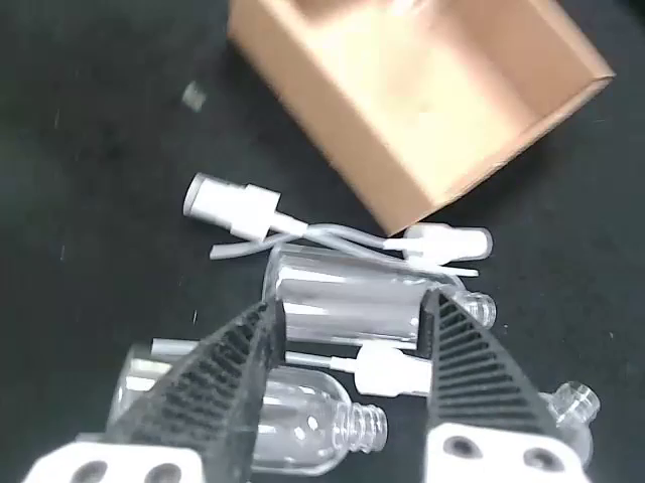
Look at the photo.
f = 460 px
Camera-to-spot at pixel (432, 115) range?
~0.271 metres.

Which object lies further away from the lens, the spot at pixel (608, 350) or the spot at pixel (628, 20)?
The spot at pixel (628, 20).

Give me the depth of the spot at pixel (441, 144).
~0.268 metres.

